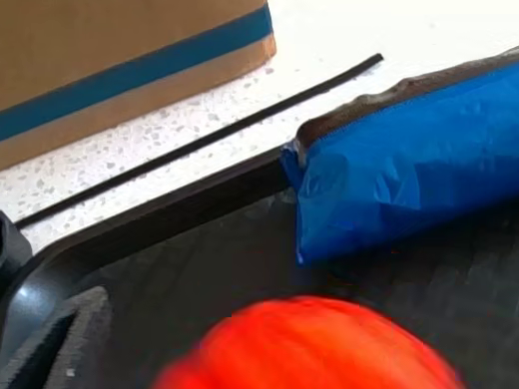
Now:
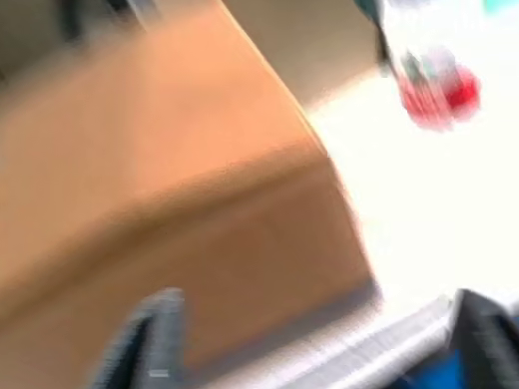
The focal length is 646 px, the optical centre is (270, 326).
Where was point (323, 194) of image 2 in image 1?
out of view
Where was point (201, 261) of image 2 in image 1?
out of view
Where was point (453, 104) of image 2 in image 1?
out of view
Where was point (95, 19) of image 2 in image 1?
out of view
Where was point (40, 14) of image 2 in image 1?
out of view
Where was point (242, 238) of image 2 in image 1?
out of view
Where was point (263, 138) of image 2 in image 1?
out of view
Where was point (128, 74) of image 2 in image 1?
out of view
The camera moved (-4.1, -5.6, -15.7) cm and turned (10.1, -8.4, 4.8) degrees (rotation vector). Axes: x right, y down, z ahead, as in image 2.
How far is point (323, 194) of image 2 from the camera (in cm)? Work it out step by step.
Match in image 1: out of view, so can't triangulate
Estimated depth ≈ 39.7 cm
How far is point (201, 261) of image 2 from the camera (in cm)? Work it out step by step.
Match in image 1: out of view, so can't triangulate
Estimated depth ≈ 40.2 cm
